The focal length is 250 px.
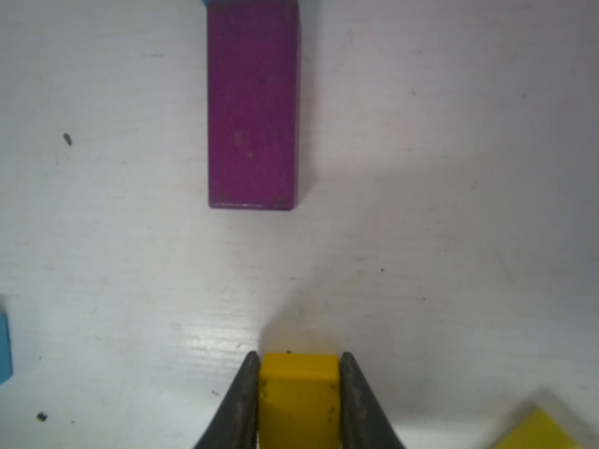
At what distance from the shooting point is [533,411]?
9.4 cm

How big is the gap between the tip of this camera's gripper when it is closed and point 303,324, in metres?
0.014

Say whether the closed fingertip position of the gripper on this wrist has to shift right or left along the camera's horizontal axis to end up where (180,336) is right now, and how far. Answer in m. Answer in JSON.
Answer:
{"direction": "left", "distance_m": 0.048}

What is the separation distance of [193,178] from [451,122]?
0.093 meters

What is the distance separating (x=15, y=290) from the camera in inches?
4.07

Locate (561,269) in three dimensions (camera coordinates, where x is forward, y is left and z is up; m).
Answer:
(0.088, -0.091, -0.015)

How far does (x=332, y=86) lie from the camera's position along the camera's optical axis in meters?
0.087

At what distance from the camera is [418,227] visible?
90mm

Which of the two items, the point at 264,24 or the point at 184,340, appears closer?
the point at 264,24

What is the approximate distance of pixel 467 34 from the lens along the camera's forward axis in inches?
3.25

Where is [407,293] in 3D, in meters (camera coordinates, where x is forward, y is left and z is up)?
(0.093, -0.040, -0.024)

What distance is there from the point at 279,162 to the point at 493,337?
96mm

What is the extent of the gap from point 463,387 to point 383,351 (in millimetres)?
32

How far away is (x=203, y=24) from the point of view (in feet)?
0.289

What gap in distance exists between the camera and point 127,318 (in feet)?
0.333

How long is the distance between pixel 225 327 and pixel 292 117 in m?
0.077

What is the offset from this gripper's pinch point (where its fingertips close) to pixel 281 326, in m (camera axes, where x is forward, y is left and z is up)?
(0.003, 0.007, 0.013)

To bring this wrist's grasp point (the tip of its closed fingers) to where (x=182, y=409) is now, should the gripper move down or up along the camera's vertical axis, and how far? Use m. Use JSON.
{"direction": "down", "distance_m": 0.022}

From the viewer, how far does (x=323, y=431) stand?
8.2 centimetres

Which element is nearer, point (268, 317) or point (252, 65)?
point (252, 65)

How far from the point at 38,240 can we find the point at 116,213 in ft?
0.118

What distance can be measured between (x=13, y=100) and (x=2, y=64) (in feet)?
0.041

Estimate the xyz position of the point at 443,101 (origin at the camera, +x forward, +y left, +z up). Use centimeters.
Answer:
(8.5, -4.9, 3.8)

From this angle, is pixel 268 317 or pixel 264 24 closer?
pixel 264 24

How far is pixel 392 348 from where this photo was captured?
3.78 inches
